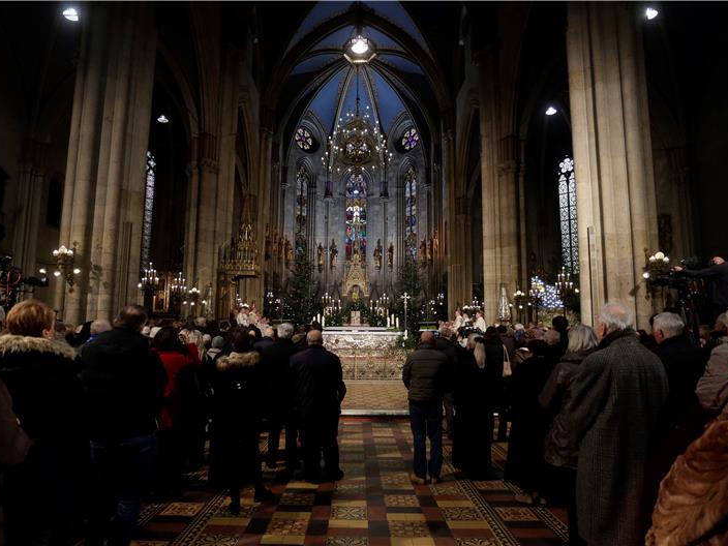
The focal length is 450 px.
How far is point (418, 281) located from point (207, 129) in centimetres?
1650

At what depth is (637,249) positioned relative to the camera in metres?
9.14

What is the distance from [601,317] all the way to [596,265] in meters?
7.08

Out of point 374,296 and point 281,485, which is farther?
point 374,296

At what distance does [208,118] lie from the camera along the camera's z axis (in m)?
17.8

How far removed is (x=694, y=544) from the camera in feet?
3.90

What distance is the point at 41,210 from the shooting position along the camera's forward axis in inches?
674

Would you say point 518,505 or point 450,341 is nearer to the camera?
point 518,505

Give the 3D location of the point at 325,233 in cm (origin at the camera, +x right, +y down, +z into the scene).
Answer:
(-327, -334, 3775)

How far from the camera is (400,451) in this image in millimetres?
6560

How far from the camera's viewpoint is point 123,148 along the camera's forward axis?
989 centimetres

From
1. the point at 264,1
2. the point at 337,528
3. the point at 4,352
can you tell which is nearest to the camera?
the point at 4,352

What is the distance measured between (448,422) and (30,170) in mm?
17605

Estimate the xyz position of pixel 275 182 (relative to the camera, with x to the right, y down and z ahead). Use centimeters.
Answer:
(-638, -652, 3231)

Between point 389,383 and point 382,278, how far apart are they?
77.5ft

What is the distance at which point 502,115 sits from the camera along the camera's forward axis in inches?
722

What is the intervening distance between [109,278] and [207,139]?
9.79 metres

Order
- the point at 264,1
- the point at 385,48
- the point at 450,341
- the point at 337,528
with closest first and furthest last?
the point at 337,528, the point at 450,341, the point at 264,1, the point at 385,48

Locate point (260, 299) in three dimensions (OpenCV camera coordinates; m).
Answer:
(-5.36, 1.36, 23.10)

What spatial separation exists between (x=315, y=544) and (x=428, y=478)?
201 cm

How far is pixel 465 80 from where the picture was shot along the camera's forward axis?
24291 mm

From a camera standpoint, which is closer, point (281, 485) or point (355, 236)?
point (281, 485)

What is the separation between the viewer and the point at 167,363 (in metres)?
4.45
